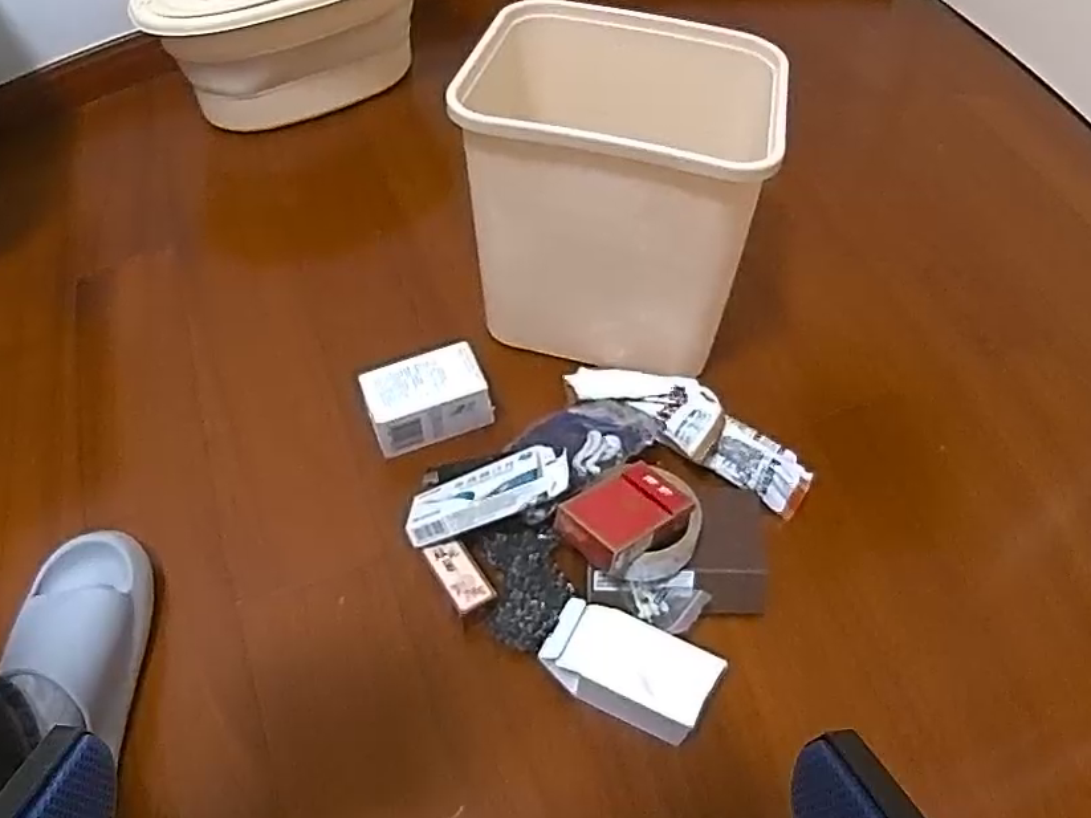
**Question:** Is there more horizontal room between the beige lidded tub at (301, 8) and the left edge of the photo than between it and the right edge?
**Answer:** No

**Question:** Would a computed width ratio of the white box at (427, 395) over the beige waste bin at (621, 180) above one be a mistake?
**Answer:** Yes

